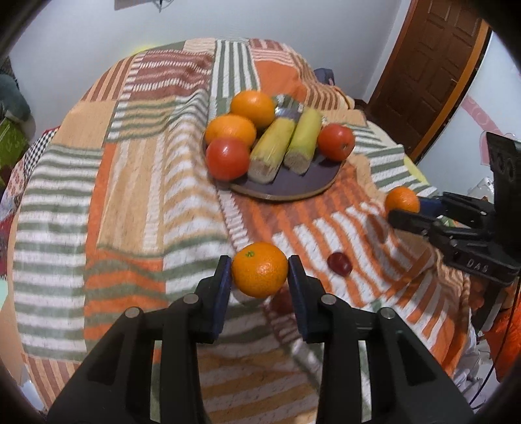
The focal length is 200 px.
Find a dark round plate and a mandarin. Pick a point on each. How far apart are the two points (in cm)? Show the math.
Dark round plate: at (289, 189), depth ≈ 22.7 cm
Mandarin: at (259, 277), depth ≈ 10.4 cm
Difference in the image plane ≈ 6.9 cm
Depth difference = 22.7 - 10.4 = 12.3 cm
Distance = sqrt(difference in the image plane^2 + depth difference^2) = sqrt(6.9^2 + 12.3^2) = 14.1 cm
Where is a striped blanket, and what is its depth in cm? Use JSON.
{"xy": [137, 202], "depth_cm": 20.2}
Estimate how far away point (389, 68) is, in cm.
133.1
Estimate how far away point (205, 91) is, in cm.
32.6
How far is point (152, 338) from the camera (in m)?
0.061
